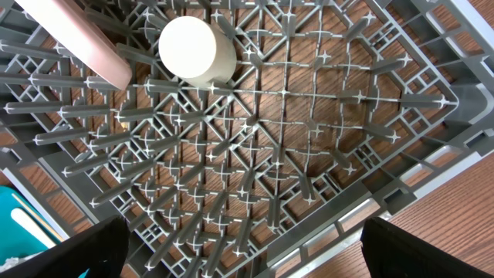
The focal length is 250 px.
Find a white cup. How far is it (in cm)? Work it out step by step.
Location: (197, 55)
Endpoints: (181, 78), (212, 28)
Apparent size = √((212 − 181)² + (78 − 28)²) = 59 px
Physical size ≈ 5.7 cm
Depth = focal length × physical size ÷ apparent size = 250 × 5.7 ÷ 59 = 24.2 cm
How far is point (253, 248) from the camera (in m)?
0.37
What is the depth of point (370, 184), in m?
0.31
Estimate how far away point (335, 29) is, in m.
0.32
